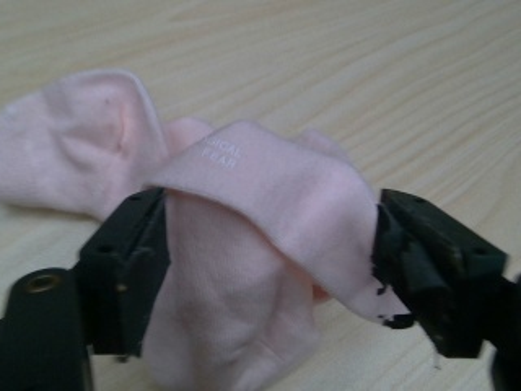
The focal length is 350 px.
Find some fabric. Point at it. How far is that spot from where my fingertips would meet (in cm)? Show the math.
Where the fingertips would meet: at (271, 219), depth ≈ 11.4 cm
Fabric: at (272, 212), depth ≈ 9.3 cm
Forward = object depth − fingertip depth = 9.3 − 11.4 = -2.1 cm
Right of the fingertips ≈ -0.1 cm
Down from the fingertips ≈ -0.3 cm
Distance = √(forward² + right² + down²) = √((-2.1)² + (-0.1)² + (-0.3)²) = 2.1 cm
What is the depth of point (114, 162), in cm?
14.4
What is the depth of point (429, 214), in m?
0.083
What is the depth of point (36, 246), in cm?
13.8
